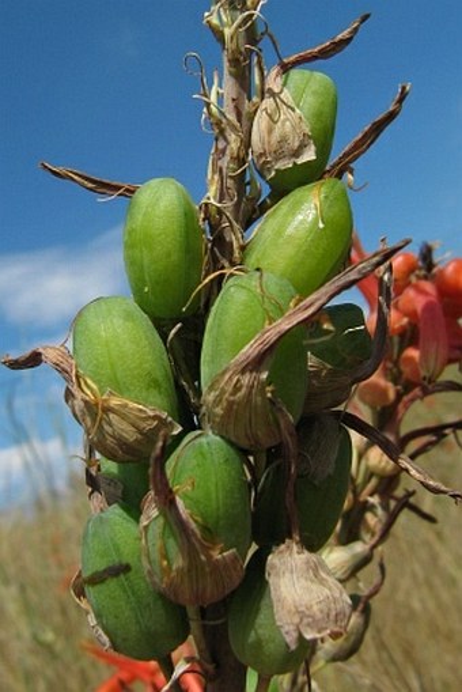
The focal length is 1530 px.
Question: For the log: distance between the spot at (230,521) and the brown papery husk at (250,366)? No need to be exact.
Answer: about 0.02m

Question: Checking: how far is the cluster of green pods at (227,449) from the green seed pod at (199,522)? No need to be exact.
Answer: about 0.01m

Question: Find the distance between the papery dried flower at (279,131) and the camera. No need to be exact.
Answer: about 0.23m

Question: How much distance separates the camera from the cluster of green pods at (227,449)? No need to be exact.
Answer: about 0.21m

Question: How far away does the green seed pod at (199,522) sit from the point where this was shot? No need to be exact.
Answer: about 0.21m

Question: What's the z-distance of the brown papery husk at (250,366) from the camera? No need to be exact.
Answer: about 0.21m

